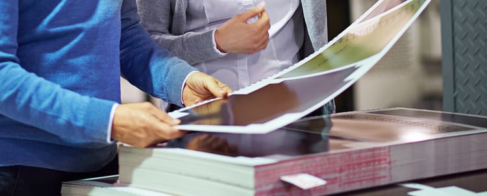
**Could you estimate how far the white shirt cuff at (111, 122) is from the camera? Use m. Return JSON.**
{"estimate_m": 1.92}

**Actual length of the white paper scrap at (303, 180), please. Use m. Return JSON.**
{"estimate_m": 0.09}

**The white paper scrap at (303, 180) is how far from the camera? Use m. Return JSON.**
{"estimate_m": 1.76}

